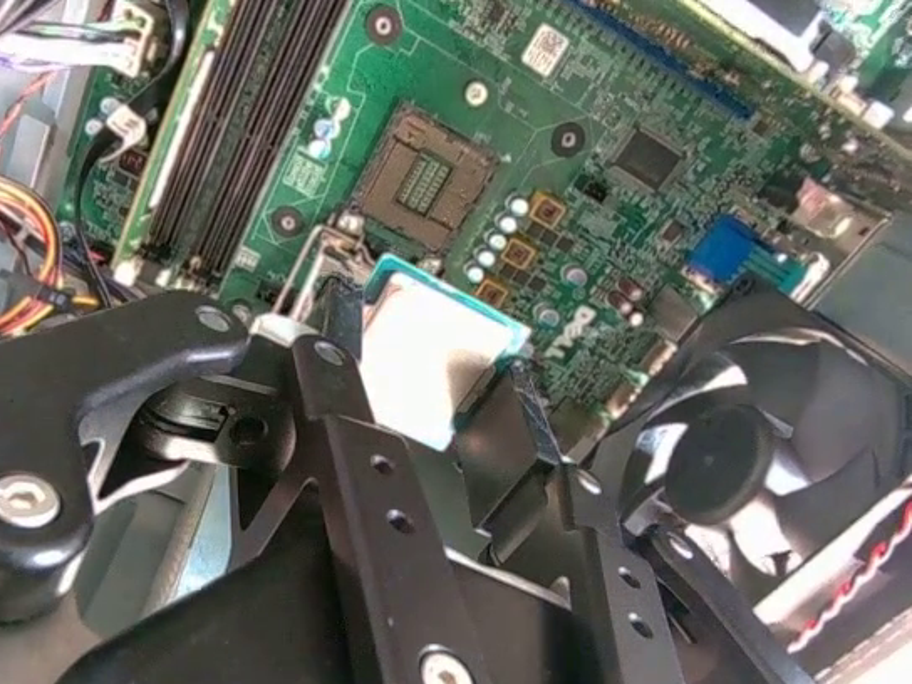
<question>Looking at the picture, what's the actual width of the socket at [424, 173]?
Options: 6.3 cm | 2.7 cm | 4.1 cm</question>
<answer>4.1 cm</answer>
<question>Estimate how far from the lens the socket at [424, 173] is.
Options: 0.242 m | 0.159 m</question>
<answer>0.242 m</answer>
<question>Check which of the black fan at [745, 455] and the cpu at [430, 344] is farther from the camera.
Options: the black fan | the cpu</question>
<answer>the black fan</answer>
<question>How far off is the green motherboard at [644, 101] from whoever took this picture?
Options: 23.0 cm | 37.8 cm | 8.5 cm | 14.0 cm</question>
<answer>23.0 cm</answer>
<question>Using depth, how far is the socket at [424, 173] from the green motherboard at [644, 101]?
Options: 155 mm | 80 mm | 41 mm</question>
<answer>80 mm</answer>
